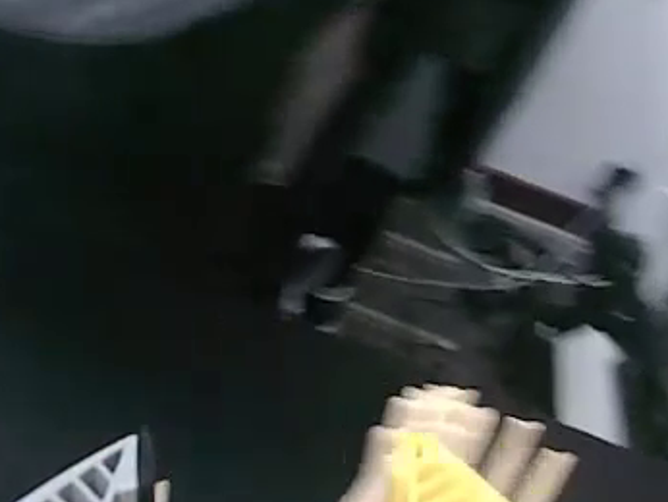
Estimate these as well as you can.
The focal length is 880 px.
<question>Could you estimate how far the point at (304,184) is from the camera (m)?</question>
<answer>Somewhere near 0.724 m.</answer>
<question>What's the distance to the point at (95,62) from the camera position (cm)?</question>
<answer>Around 54.6 cm.</answer>
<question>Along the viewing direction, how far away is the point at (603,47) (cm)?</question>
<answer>159.1 cm, roughly.</answer>
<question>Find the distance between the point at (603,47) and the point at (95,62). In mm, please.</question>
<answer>It comes to 1224 mm.</answer>
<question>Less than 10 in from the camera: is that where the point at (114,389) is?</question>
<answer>No.</answer>
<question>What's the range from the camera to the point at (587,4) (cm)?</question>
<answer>That's 156.0 cm.</answer>
